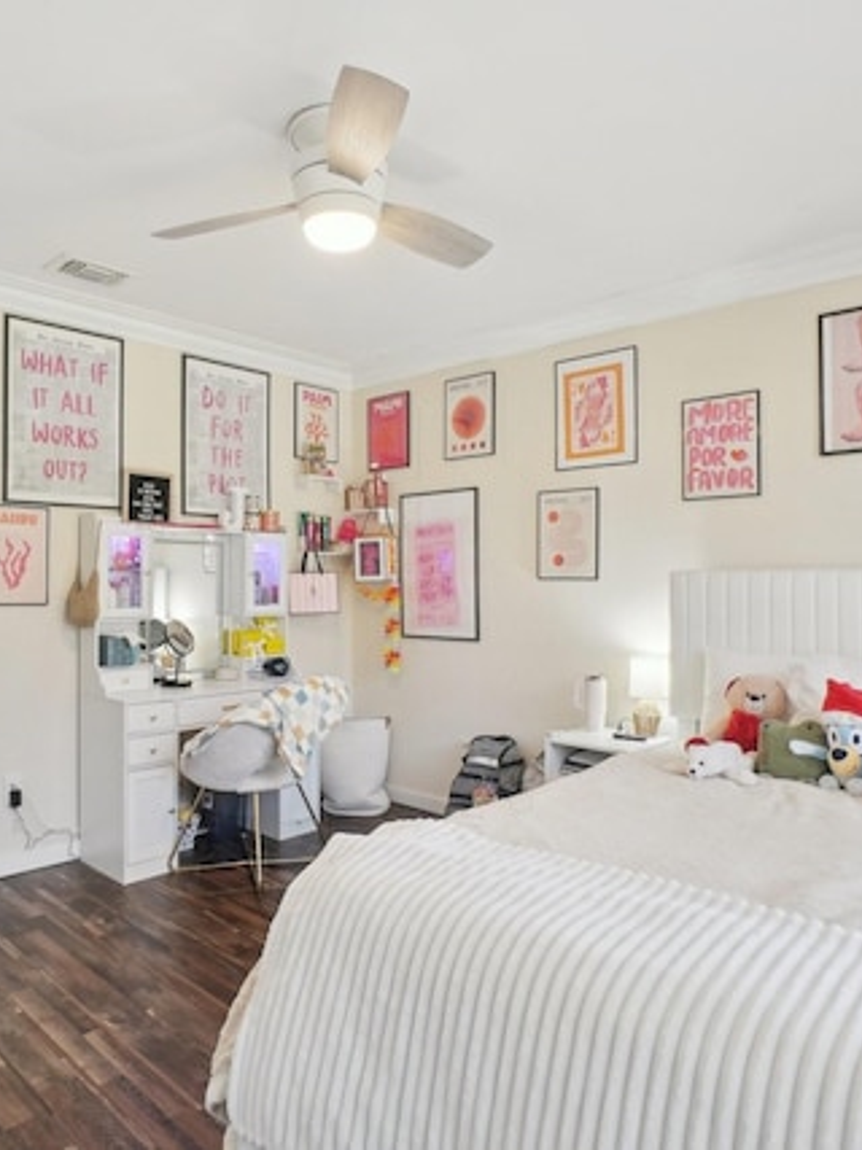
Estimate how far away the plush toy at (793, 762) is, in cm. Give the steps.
Edges: (756, 757), (827, 757)
Physical span ≈ 22.7 cm
Apparent span = 827 - 756 = 71 px
Focal length ≈ 810 px
Depth = focal length × physical span / apparent span = 810 × 22.7 / 71 = 259.0 cm
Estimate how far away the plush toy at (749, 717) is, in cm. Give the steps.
Edges: (776, 677), (742, 752)
Physical span ≈ 29.3 cm
Apparent span = √((776 - 742)² + (752 - 677)²) = 82 px
Depth = focal length × physical span / apparent span = 810 × 29.3 / 82 = 289.4 cm
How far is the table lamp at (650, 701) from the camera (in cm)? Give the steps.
Edges: (647, 654), (647, 738)
Physical span ≈ 37.1 cm
Apparent span = 738 - 654 = 84 px
Depth = focal length × physical span / apparent span = 810 × 37.1 / 84 = 357.8 cm
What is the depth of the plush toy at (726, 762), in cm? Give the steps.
Edges: (686, 757), (755, 764)
Physical span ≈ 22.2 cm
Apparent span = √((755 - 686)² + (764 - 757)²) = 69 px
Depth = focal length × physical span / apparent span = 810 × 22.2 / 69 = 260.6 cm
